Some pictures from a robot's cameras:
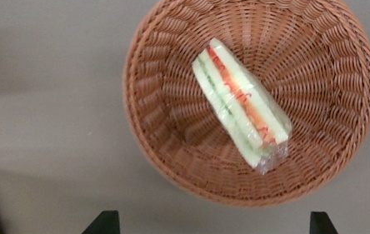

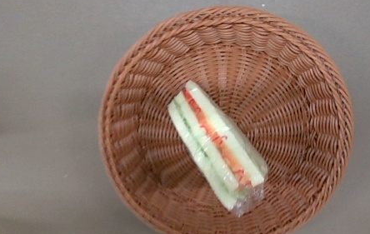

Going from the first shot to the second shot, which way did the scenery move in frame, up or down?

down

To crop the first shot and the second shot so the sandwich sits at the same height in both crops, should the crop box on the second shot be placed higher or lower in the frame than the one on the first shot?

lower

